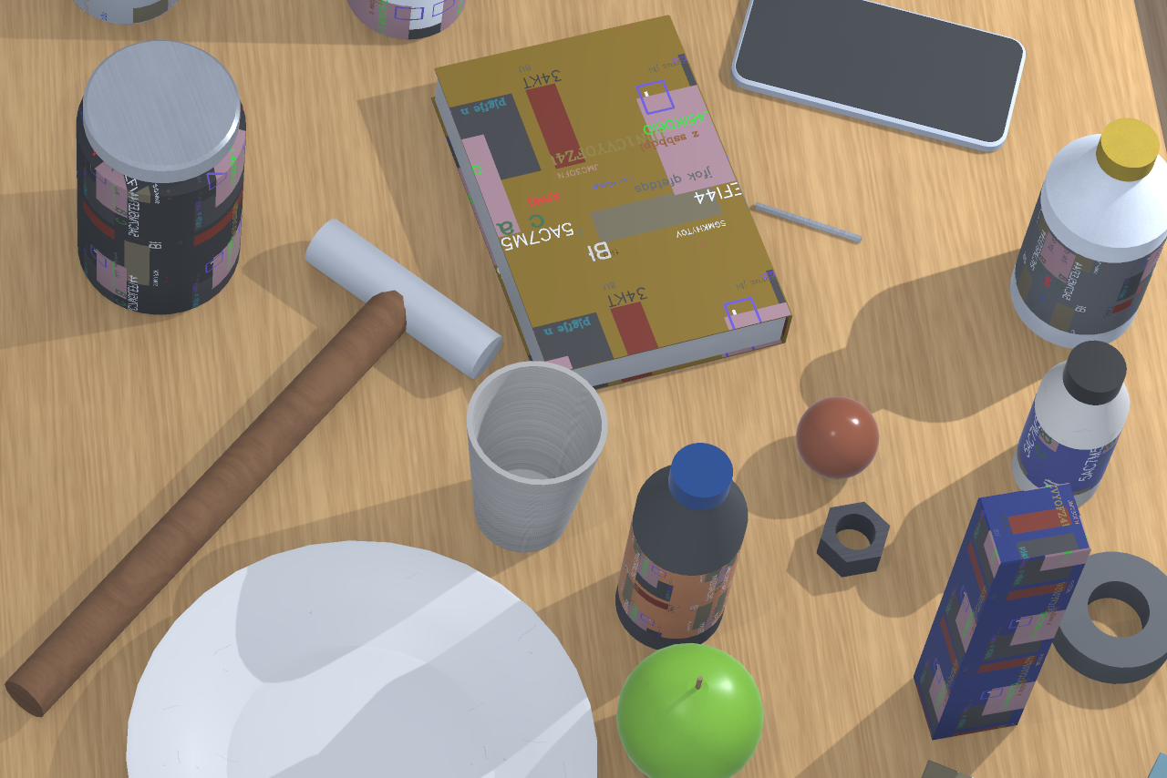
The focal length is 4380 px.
- Guess how far the hammer seen at <261, 448> is from the lens. I need it in metres.
= 2.2
- Estimate the distance from the camera to the bottle seen at <1093, 237>. I need it in metres.
= 2.2
- is the camera less than 1.4 meters away from the book seen at <610, 205>
Return a boolean.
= false
- what is distance between the phone seen at <882, 66> and the book seen at <610, 205>
I need it in metres.
= 0.2
- What's the z-distance of pixel <249, 39> from the camera? I need it in metres.
= 2.4
